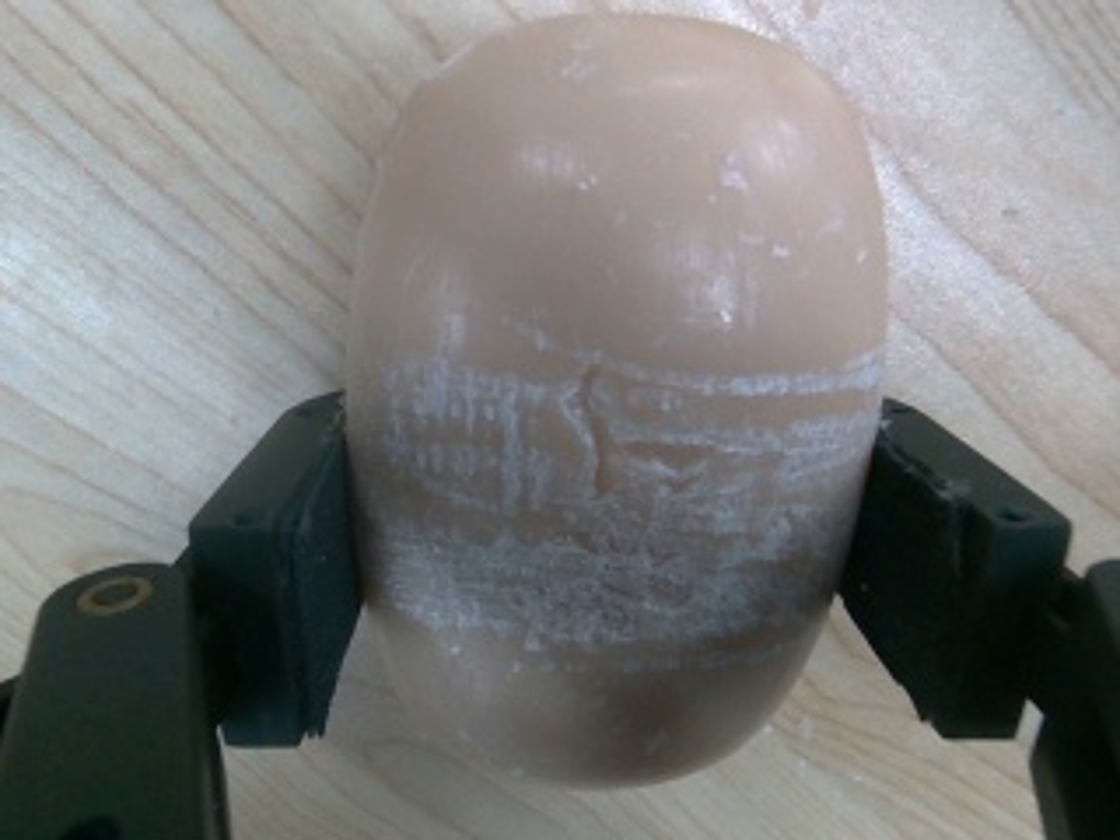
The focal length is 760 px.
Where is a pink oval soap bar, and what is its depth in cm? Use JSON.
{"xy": [621, 288], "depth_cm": 6.5}
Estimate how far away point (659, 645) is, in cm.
7.7
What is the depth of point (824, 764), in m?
0.125
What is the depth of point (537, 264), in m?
0.065
